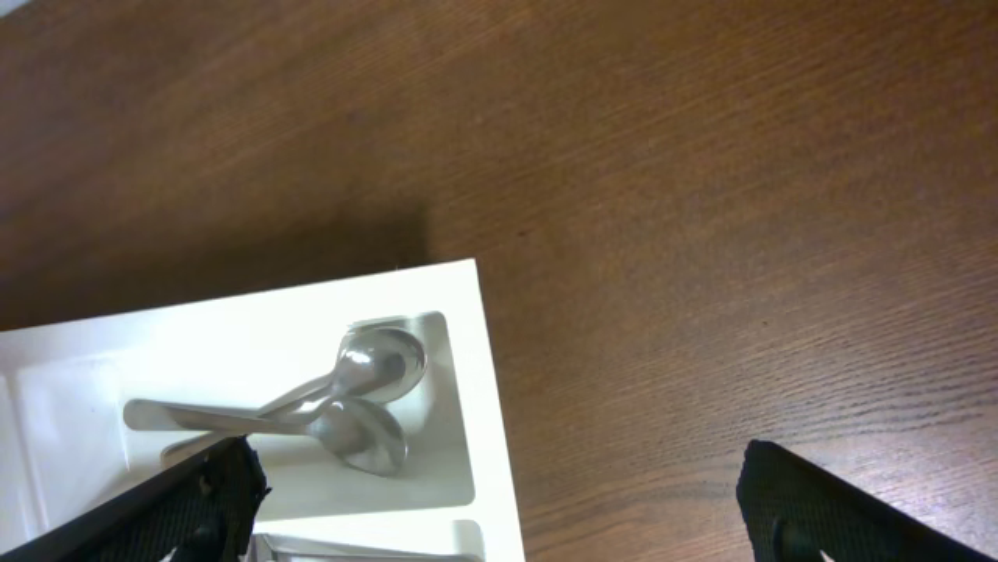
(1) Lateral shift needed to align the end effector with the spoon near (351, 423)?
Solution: Left: 7.9 centimetres.
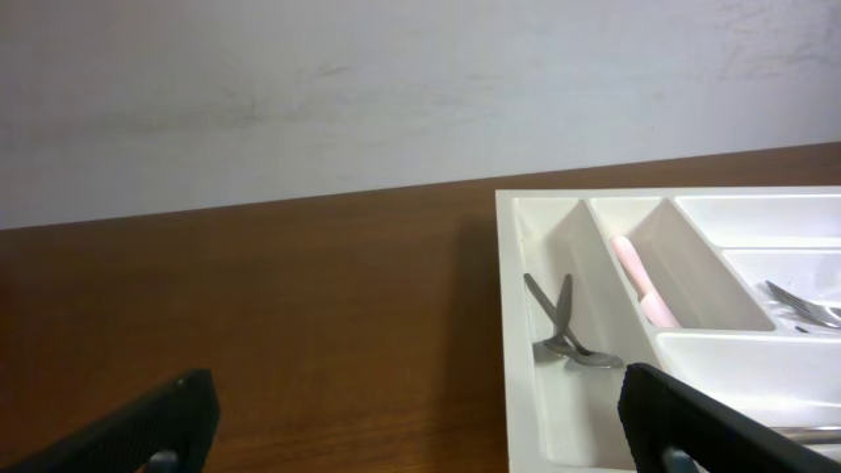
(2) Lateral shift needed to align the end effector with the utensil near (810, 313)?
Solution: Right: 31.3 centimetres.
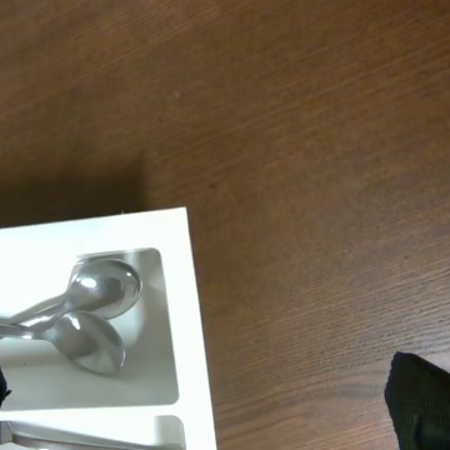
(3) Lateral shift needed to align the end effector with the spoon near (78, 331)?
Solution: Left: 7.8 centimetres.
